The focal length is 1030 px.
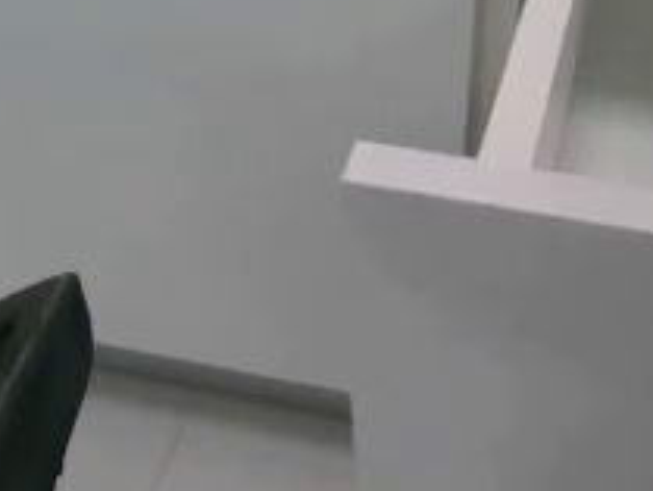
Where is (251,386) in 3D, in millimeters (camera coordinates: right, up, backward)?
(-65, -121, -894)

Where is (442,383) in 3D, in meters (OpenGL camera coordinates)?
(0.037, -0.044, -0.332)

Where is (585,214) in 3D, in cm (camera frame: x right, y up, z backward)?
(6.8, 0.8, -27.3)

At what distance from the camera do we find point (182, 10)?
1.906ft

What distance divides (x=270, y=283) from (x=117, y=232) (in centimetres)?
11.0

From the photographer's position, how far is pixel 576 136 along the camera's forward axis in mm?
577

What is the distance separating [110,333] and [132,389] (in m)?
0.11

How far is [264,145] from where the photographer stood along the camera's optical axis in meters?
0.63

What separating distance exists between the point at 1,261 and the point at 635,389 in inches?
22.99

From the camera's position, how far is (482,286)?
29.8cm

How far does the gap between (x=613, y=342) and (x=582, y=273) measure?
2.8 centimetres

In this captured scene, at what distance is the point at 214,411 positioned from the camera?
890 millimetres

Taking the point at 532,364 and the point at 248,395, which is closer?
the point at 532,364

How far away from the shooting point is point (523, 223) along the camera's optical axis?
0.28 metres

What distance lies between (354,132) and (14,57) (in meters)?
0.21

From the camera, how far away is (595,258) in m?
0.28

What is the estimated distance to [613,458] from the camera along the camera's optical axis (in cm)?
33.5

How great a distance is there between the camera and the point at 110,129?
659 millimetres

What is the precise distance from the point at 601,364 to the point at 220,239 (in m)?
0.43
